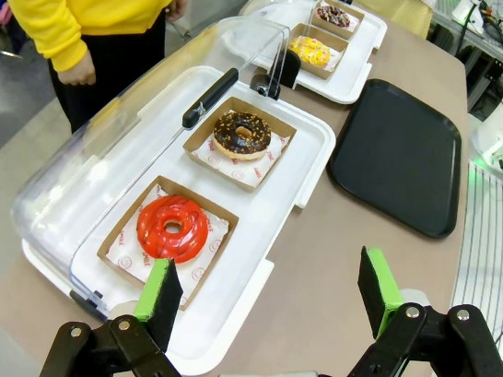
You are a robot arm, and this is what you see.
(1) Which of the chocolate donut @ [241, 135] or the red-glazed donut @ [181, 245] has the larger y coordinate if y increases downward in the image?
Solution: the red-glazed donut
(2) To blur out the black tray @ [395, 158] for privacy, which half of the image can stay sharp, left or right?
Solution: left
